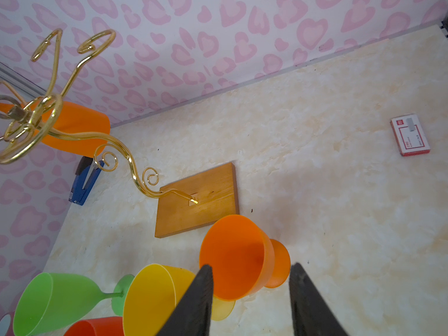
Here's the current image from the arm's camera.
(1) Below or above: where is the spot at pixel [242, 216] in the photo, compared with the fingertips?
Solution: above
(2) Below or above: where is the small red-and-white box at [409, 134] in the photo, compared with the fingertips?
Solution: above
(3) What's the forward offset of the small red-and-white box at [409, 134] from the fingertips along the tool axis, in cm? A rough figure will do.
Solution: 27
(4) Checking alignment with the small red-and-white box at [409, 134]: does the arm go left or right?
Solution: right
